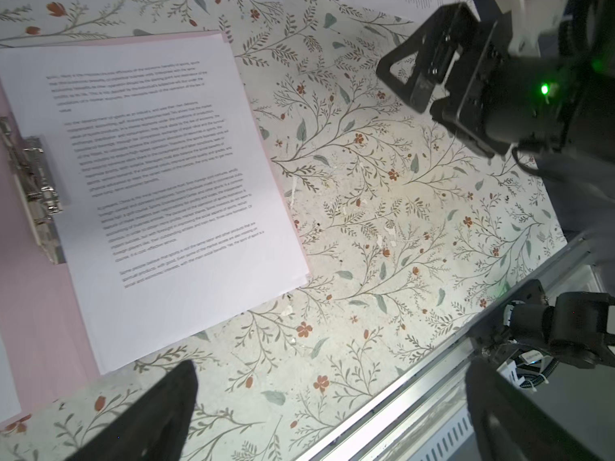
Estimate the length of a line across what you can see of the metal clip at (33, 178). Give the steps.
Actual size ~ 12.5 cm
Edges: (16, 129), (62, 263)
Size in pixels = sqrt((62 - 16)**2 + (263 - 129)**2) = 142 px
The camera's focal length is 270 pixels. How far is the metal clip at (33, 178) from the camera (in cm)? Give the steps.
Depth = focal length * actual size / size in pixels = 270 * 12.5 / 142 = 23.8 cm
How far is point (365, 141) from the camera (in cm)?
41.8
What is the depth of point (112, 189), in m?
0.28
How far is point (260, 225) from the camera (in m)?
0.33
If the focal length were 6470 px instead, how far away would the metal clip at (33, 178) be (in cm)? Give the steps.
Depth = focal length * actual size / size in pixels = 6470 * 12.5 / 142 = 569.5 cm
